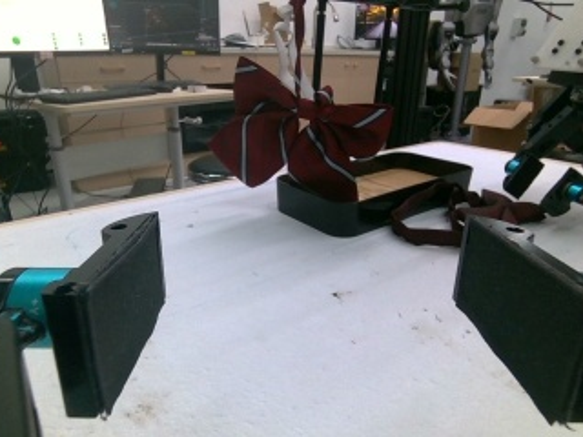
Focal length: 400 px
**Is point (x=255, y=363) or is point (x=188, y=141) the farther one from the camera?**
point (x=188, y=141)

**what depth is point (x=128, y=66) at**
around 227.4 cm

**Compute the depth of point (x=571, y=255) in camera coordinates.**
around 30.2 cm

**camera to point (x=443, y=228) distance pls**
around 34.3 cm

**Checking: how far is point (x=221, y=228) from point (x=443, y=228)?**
around 19.0 cm

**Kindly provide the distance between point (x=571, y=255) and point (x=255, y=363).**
around 25.5 cm

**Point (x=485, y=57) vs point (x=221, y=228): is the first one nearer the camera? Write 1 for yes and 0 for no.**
0

